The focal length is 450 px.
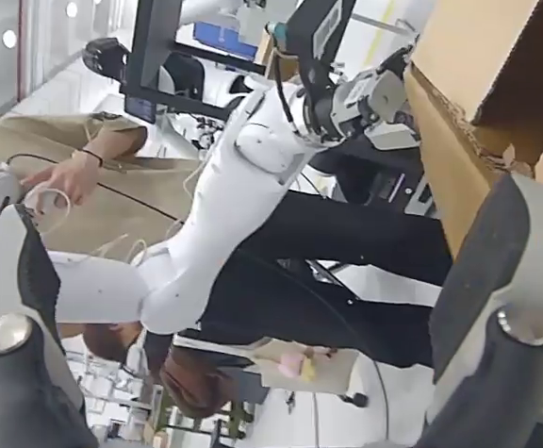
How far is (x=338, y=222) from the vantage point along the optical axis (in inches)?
38.85

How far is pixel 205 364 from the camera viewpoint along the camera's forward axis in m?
1.21

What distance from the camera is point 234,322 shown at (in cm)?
94.5

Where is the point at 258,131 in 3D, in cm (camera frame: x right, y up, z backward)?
(-1.7, 10.6, -55.3)

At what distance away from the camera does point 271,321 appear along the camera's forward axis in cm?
95.1

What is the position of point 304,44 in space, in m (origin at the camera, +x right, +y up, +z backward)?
(0.029, 0.154, -0.392)

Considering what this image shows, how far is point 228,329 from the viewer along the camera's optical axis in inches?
38.44

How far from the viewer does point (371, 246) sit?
1.00 meters

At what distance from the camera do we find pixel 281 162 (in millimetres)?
571

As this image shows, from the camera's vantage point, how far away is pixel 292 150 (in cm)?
55.1

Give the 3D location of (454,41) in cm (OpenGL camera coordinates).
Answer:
(12.9, 12.5, -30.6)

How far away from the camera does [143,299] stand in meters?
0.66
